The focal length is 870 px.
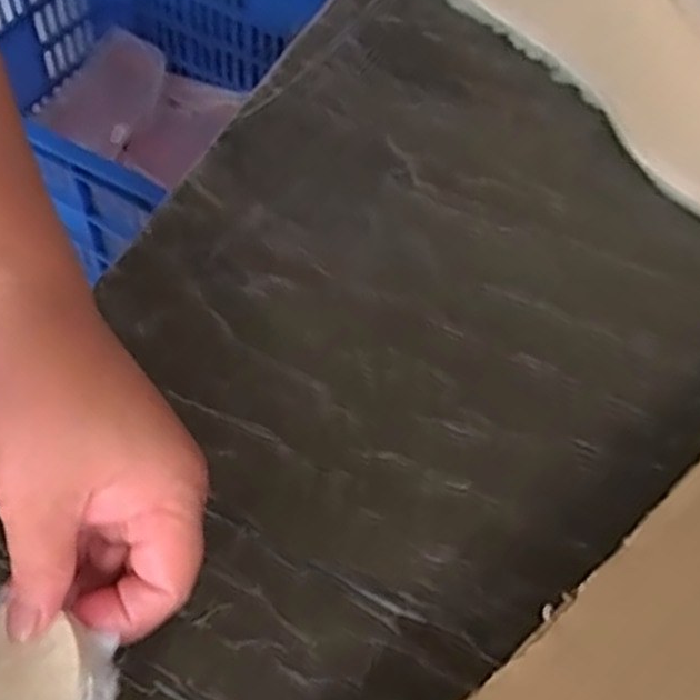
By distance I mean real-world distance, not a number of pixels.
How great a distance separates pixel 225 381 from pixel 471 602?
0.146 meters

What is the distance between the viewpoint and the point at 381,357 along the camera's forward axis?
410mm

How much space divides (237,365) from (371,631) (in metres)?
0.139

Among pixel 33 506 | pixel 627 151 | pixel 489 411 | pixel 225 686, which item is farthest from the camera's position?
pixel 627 151

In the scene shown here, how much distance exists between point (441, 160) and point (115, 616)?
0.999 feet

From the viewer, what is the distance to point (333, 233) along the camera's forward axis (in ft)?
1.474

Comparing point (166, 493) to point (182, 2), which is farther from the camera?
point (182, 2)

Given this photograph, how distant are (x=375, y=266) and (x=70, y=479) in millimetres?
217

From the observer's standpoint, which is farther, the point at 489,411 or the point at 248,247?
the point at 248,247

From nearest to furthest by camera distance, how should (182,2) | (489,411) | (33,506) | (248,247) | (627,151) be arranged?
(33,506) → (489,411) → (248,247) → (627,151) → (182,2)

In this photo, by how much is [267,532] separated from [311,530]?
0.061 ft

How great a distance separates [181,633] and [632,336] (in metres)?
0.244

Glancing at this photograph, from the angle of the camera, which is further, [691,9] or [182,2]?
[182,2]

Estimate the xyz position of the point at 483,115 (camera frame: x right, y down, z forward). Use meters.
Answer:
(0.069, -0.124, 0.509)

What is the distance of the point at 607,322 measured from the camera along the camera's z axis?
1.404 feet

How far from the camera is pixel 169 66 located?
1.212 meters

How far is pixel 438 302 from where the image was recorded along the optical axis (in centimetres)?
43.0

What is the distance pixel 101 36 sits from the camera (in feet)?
3.977

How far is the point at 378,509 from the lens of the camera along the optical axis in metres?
0.364

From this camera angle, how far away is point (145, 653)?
31.9 cm

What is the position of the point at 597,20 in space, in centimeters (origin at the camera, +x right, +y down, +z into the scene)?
(13.3, -18.1, 54.4)

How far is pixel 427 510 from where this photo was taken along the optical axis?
36.7cm

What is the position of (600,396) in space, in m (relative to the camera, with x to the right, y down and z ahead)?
(0.107, 0.023, 0.405)
